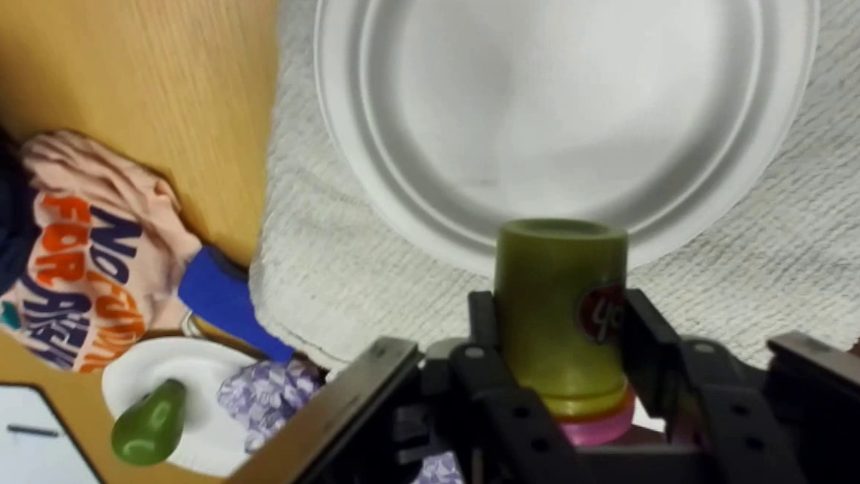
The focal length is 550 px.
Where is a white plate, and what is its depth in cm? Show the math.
Pixel: (596, 109)
Opposite edges: (332, 137), (782, 137)
Apparent span = 782 - 332 = 450 px
Actual span ≈ 16.9 cm
Distance from the camera = focal length · actual span / apparent span = 550 · 16.9 / 450 = 20.7 cm
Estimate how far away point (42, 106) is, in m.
0.398
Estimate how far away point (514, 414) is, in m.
0.095
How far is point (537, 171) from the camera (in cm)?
22.6
